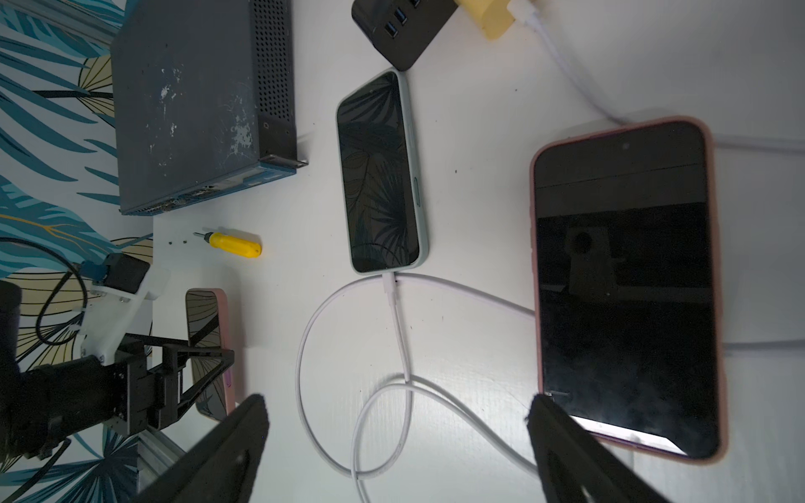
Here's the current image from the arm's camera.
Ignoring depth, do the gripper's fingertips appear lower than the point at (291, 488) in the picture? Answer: No
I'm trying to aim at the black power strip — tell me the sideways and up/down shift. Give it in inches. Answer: Right 0.1 inches and up 5.1 inches
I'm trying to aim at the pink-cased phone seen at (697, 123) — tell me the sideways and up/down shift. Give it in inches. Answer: Right 5.3 inches and up 3.1 inches
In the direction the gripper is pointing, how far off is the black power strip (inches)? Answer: Around 6.9 inches
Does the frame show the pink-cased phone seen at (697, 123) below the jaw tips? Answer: No
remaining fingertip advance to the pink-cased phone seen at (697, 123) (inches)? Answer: Around 3.0 inches
